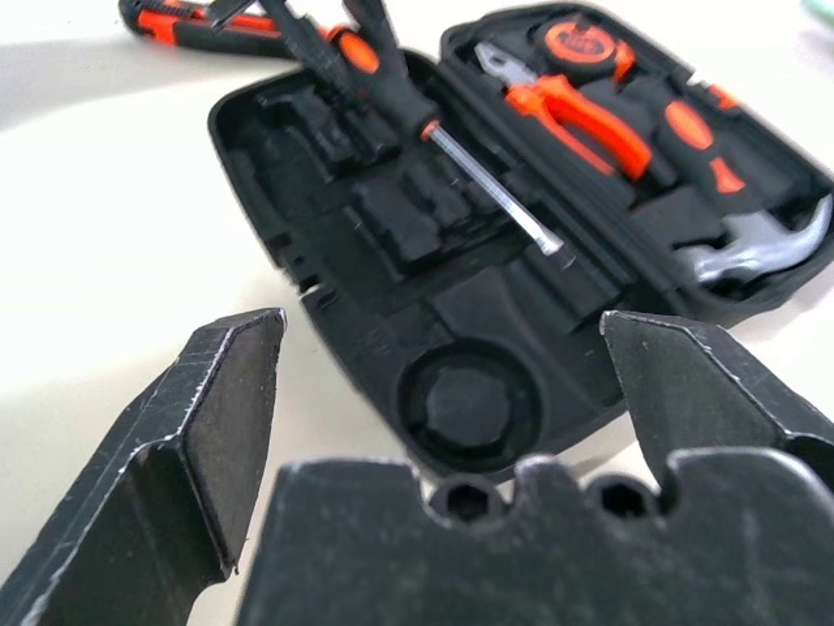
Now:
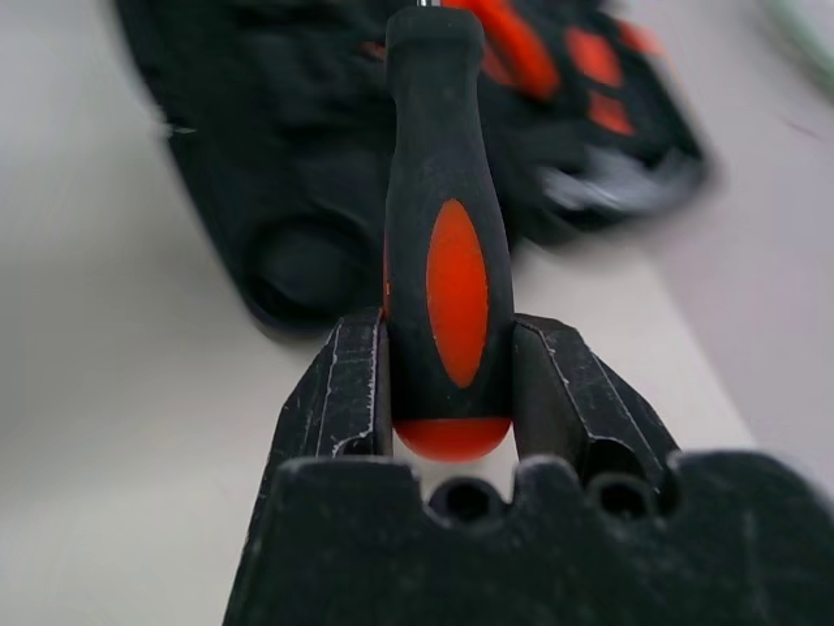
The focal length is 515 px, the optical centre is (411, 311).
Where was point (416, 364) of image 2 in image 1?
moved
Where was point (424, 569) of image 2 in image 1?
on the gripper
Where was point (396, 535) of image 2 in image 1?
on the gripper
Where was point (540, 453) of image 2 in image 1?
on the gripper
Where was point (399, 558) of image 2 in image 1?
on the gripper
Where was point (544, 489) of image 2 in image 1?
on the gripper
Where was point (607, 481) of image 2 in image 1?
on the gripper
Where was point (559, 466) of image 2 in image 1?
on the gripper
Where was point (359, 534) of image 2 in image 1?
on the gripper
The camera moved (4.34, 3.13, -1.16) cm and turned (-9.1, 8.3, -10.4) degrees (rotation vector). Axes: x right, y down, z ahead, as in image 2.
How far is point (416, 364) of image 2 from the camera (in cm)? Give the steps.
Same point in image 1: it moved, so can't triangulate
Depth by eye ≈ 9.2 cm
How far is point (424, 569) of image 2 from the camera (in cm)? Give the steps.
Same point in image 1: it moves with the camera, so can't triangulate
Depth by eye ≈ 5.1 cm
